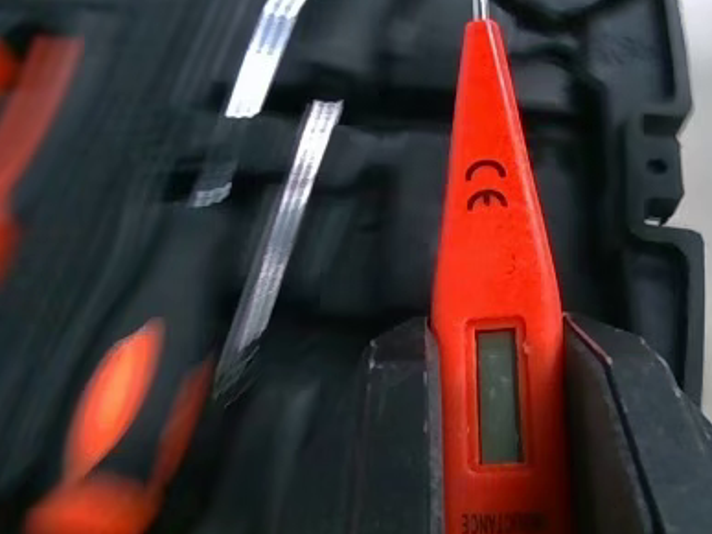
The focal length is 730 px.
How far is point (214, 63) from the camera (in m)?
0.197
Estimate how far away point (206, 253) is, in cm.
16.7
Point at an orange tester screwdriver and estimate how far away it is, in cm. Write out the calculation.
Location: (486, 321)
Edge pixels: (433, 335), (562, 331)
Apparent size = sqrt((562 - 433)^2 + (335 - 331)^2) = 129 px
Actual size: about 1.5 cm
Depth = focal length * actual size / apparent size = 730 * 1.5 / 129 = 8.5 cm
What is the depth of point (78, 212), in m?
0.167
